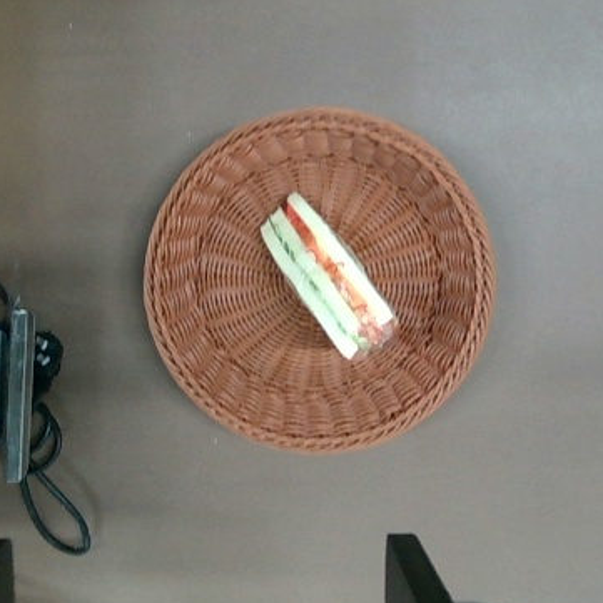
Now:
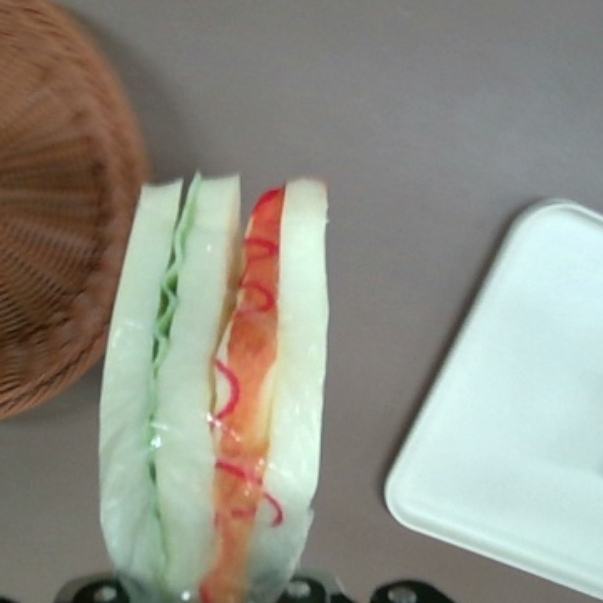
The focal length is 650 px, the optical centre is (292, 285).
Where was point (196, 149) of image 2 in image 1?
[484, 186]
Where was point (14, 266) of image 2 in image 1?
hidden
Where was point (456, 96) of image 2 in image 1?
out of view
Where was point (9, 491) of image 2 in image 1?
[407, 486]
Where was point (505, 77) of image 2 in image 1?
out of view
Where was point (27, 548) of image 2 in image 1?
[431, 526]
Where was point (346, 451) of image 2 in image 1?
out of view
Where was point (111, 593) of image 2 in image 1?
on the gripper
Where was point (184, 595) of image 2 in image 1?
out of view
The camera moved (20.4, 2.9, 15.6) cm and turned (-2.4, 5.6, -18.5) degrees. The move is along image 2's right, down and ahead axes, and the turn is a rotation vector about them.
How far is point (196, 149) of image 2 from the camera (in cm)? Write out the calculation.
Match in image 1: (484, 186)
Lens distortion: small
Corrected for the turn = (484, 186) rotated by (2.4, -5.6, 18.5) degrees = (444, 216)
Parallax in x = 444 − 196 = 248 px
Pixels from centre = 444 − 292 = 152 px
Depth = (focal length × move right − pixels from centre × move ahead) ÷ parallax = (650 × 20.4 − 152 × 15.6) ÷ 248 = (13260 − 2371.2) ÷ 248 = 10888.8 ÷ 248 = 43.9 cm
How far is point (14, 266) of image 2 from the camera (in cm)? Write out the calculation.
Match in image 1: hidden, so can't triangulate
Depth by eye ≈ 44.1 cm
